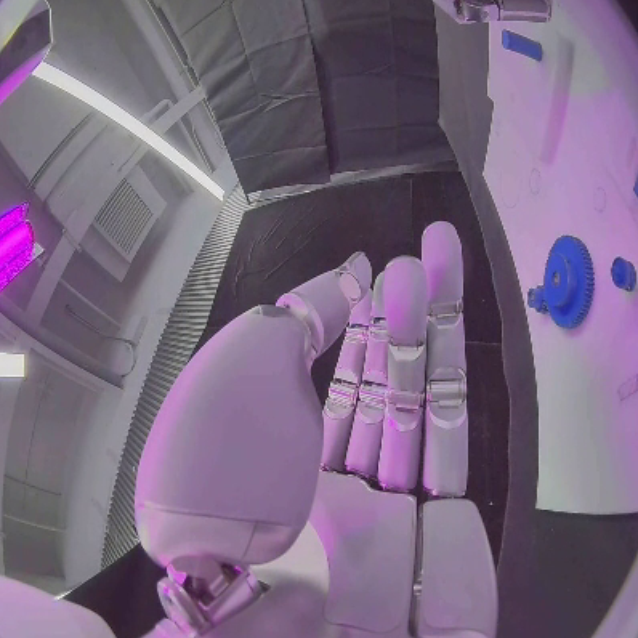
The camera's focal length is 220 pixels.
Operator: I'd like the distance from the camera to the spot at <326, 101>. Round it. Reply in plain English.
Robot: About 90 centimeters.
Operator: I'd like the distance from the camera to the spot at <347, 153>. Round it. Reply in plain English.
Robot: About 112 centimeters.
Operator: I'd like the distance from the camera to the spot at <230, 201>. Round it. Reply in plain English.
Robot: About 184 centimeters.
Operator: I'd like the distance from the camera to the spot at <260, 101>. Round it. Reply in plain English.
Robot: About 87 centimeters.
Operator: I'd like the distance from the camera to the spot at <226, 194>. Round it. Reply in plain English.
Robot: About 194 centimeters.
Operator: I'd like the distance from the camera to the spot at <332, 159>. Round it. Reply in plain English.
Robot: About 116 centimeters.
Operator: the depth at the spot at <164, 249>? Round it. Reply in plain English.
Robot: It's about 180 centimeters away.
